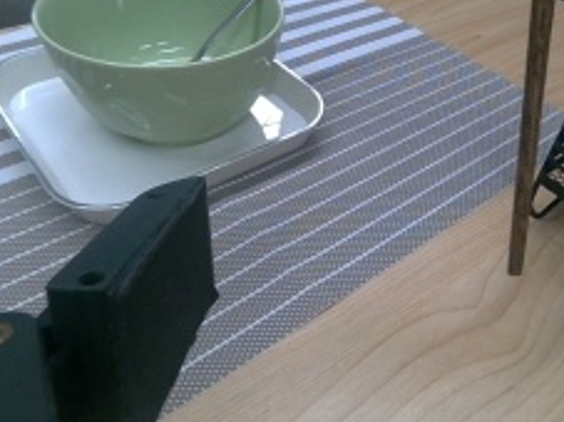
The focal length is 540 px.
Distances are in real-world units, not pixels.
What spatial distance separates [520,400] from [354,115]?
19.0 cm

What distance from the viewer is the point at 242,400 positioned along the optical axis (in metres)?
0.21

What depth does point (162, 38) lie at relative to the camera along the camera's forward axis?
328 mm

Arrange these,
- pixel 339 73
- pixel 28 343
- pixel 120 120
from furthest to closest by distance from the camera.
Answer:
pixel 339 73 > pixel 120 120 > pixel 28 343

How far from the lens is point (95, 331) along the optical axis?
6.9 centimetres

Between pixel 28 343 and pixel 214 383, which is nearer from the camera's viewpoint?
pixel 28 343

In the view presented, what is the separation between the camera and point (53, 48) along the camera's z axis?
24.8 centimetres

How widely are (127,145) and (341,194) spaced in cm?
11.7

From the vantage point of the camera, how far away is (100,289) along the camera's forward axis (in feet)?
0.22

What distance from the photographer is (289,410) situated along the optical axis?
0.666 ft

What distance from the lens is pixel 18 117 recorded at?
0.31m

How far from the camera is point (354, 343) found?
8.73 inches

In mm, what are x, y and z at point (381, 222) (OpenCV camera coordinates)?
(51, 6, 269)

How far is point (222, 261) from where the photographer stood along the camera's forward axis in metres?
0.25

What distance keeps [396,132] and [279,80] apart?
0.260 feet

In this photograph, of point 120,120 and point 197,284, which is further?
point 120,120

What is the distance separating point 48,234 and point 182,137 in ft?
0.26

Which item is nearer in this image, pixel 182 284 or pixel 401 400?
pixel 182 284

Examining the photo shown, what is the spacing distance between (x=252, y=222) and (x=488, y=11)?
0.32m

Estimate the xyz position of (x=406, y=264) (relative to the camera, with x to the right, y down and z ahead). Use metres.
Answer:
(0.059, 0.025, 0.250)

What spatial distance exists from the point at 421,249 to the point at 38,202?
0.18 metres

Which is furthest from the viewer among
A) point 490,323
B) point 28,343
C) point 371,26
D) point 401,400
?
point 371,26

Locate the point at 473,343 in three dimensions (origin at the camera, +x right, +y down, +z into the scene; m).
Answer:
(0.081, 0.056, 0.222)
